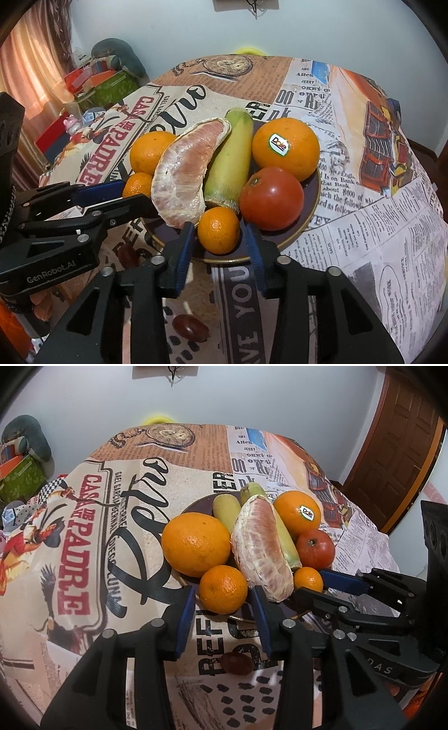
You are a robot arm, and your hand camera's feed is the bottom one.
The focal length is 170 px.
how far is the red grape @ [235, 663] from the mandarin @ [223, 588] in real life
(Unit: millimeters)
65
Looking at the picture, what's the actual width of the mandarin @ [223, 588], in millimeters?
37
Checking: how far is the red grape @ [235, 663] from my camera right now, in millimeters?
114
